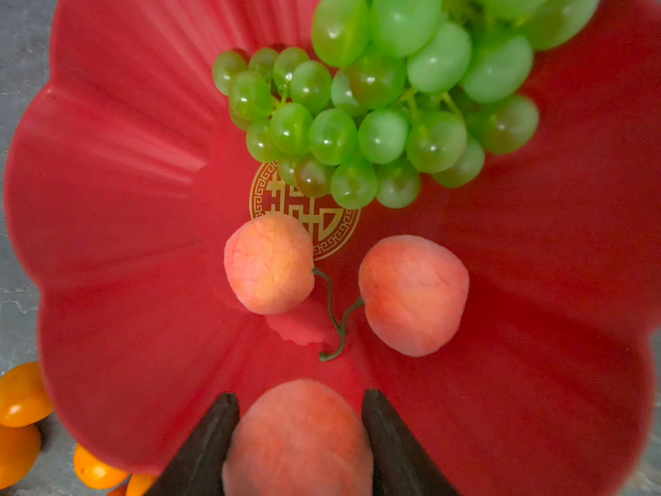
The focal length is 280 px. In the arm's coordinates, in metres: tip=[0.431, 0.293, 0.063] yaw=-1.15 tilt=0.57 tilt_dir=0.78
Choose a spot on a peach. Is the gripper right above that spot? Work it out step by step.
Peach: at (298, 451)
Spot straight below the gripper: (300, 405)
Gap right in the image ≈ 0.004 m
Gap up in the image ≈ -0.001 m
Image right, in the arm's axes = (cos(yaw), sin(yaw)) = (cos(-1.15), sin(-1.15)) = (0.408, -0.913)
Image up, in the arm's axes = (-sin(yaw), cos(yaw)) = (0.913, 0.408)
Move = gap right × image right + gap up × image up = 0.004 × (0.408, -0.913) + (-0.001) × (0.913, 0.408) = (0.001, -0.004) m
Target = tip + move = (0.431, 0.293) + (0.001, -0.004) = (0.432, 0.289) m
Distance to move = √(0.001² + (-0.004)²) = 0.004 m
Lined up (within 0.02 m)? 0.004 < 0.02, so yes
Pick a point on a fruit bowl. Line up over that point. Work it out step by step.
Fruit bowl: at (126, 215)
Spot straight below the gripper: (300, 405)
Gap right in the image ≈ -0.101 m
Gap up in the image ≈ 0.068 m
Image right, in the arm's axes = (cos(yaw), sin(yaw)) = (cos(-1.15), sin(-1.15)) = (0.408, -0.913)
Image up, in the arm's axes = (-sin(yaw), cos(yaw)) = (0.913, 0.408)
Move = gap right × image right + gap up × image up = -0.101 × (0.408, -0.913) + 0.068 × (0.913, 0.408) = (0.021, 0.120) m
Target = tip + move = (0.431, 0.293) + (0.021, 0.120) = (0.452, 0.413) m
Distance to move = √(0.021² + 0.120²) = 0.122 m
Lined up before the move (within 0.02 m)? 0.122 ≥ 0.02, so no
